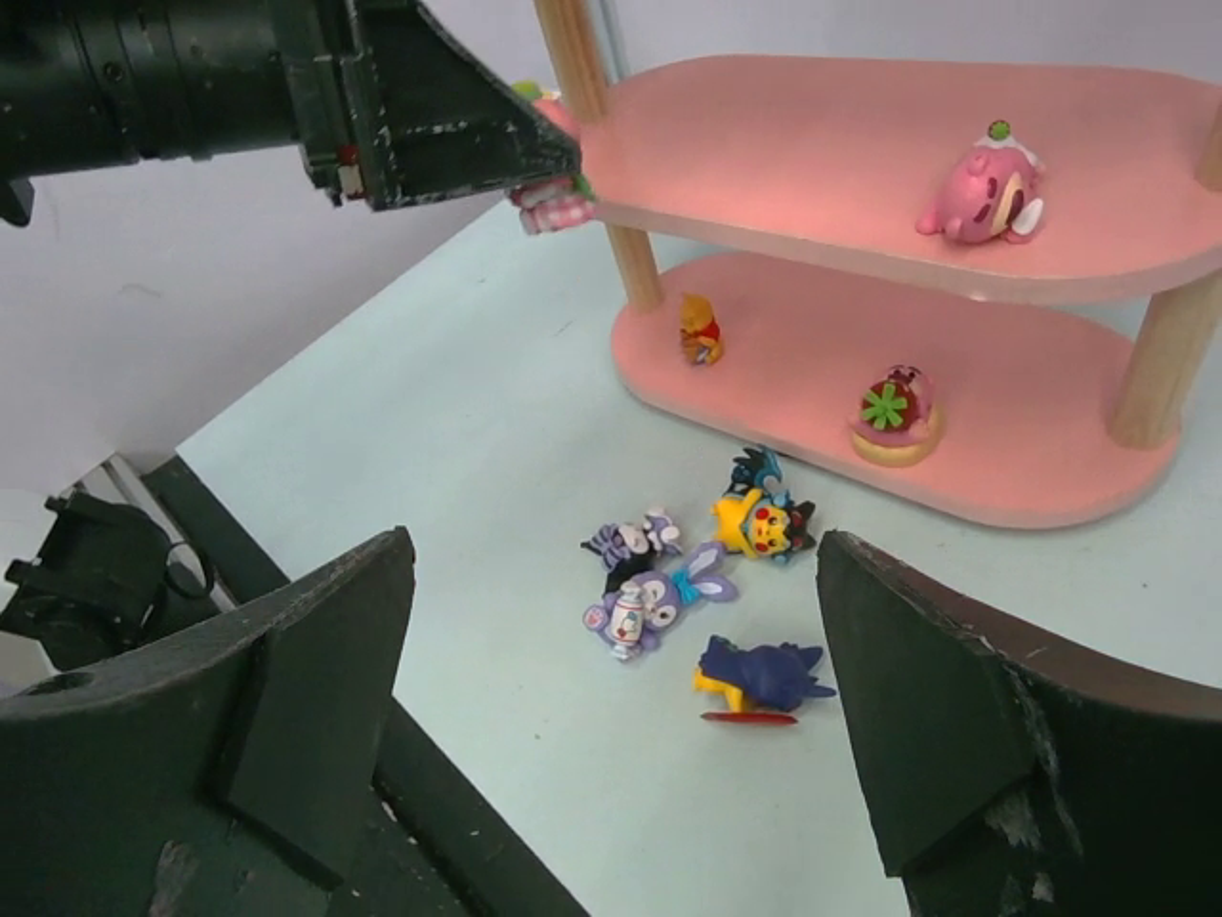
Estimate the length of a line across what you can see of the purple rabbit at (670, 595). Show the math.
Actual size ≈ 8.5 cm
Edge pixels: (601, 638), (719, 566)
Size in the image = √((719 - 601)² + (638 - 566)²) = 138 px
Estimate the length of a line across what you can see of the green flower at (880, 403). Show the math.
Actual size ≈ 2.6 cm
Edge pixels: (869, 390), (899, 425)
Size in the image = √((899 - 869)² + (425 - 390)²) = 46 px
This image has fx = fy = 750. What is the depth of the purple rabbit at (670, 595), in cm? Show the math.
Depth = focal length · actual size / size in the image = 750 · 8.5 / 138 = 46.2 cm
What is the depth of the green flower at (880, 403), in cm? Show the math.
Depth = focal length · actual size / size in the image = 750 · 2.6 / 46 = 42.4 cm
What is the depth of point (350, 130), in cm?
25.4
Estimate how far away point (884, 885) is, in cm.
34.4
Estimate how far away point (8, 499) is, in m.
0.408
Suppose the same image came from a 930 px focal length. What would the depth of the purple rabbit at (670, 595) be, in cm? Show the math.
Depth = focal length · actual size / size in the image = 930 · 8.5 / 138 = 57.3 cm
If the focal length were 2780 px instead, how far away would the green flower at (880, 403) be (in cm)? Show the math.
Depth = focal length · actual size / size in the image = 2780 · 2.6 / 46 = 157.1 cm
